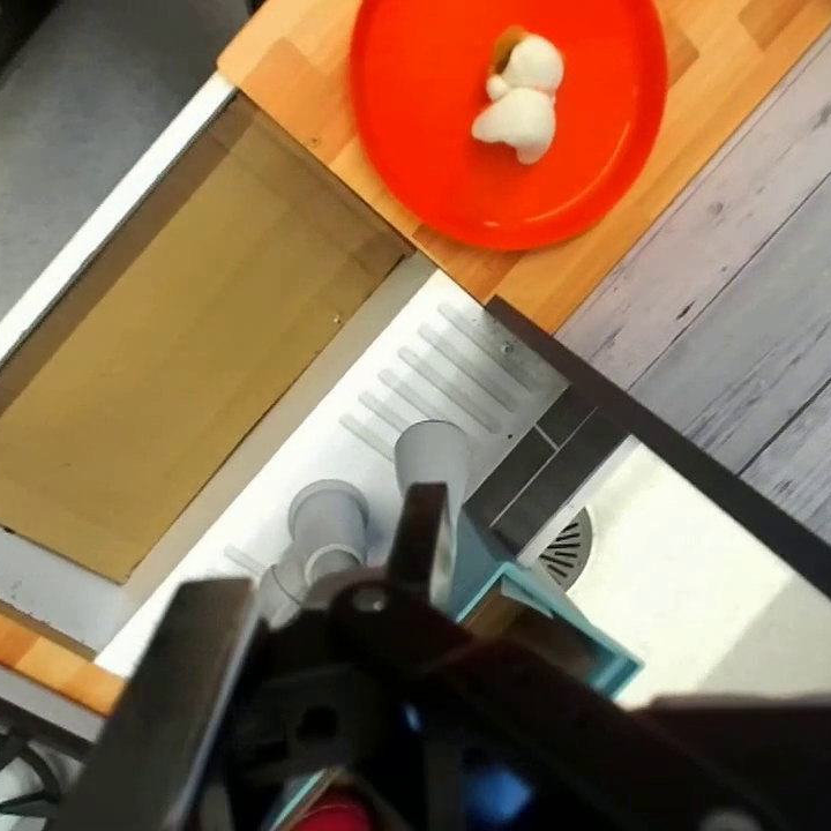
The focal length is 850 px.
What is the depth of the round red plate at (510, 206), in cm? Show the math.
Real size ≈ 16.6 cm
Edges: (358, 125), (659, 125)
Size in the image = 659 − 358 = 301 px
Distance from the camera = focal length × real size / size in the image = 850 × 16.6 / 301 = 46.9 cm
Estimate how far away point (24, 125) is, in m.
0.877
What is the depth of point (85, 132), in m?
0.894
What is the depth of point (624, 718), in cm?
8.6
